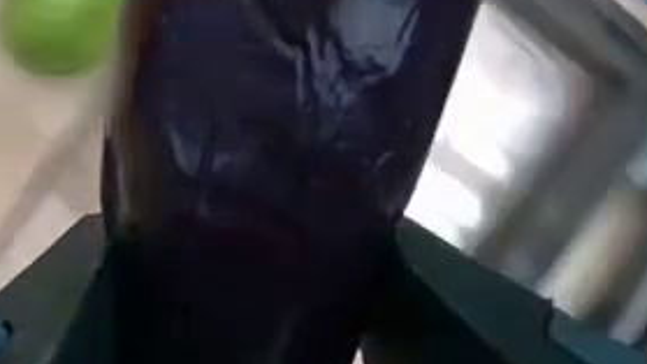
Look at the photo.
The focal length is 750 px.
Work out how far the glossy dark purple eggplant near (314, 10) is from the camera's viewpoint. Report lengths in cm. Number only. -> 8.1
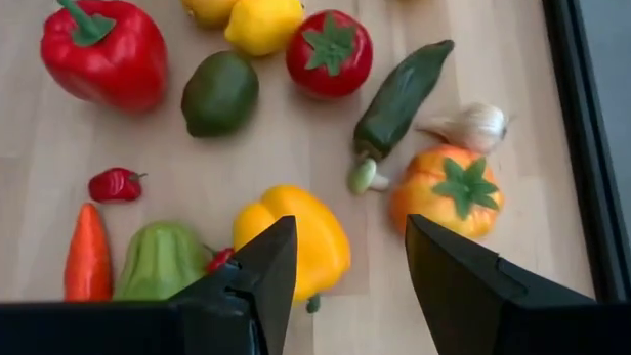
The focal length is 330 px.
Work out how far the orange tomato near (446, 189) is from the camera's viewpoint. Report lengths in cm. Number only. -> 23.3
